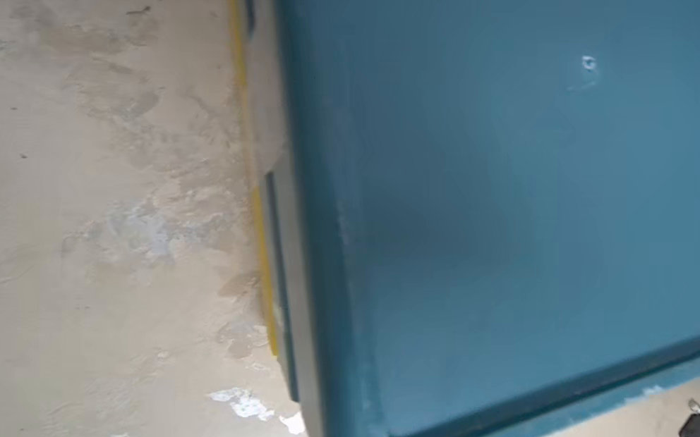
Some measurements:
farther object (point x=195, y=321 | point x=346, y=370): point x=195, y=321
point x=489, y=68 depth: 13 centimetres
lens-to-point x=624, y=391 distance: 13 centimetres
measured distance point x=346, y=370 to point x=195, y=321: 22 centimetres
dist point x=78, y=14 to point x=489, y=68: 28 centimetres
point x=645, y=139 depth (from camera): 14 centimetres
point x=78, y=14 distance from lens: 32 centimetres
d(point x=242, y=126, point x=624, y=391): 27 centimetres
